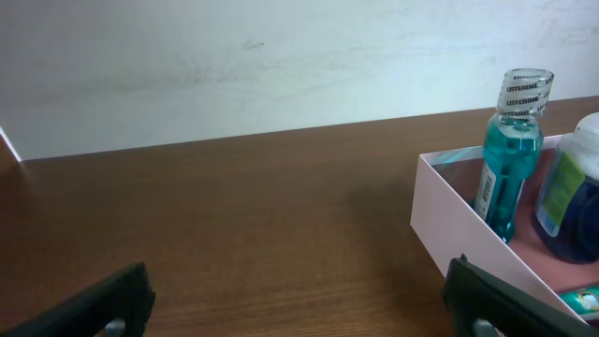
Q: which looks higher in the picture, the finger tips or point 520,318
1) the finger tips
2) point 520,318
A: 1)
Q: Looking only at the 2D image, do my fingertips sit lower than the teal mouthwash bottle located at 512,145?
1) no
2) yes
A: 2)
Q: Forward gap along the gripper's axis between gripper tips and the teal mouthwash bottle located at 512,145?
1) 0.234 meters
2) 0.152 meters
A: 2)
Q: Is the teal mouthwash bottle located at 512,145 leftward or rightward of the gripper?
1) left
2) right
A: 2)
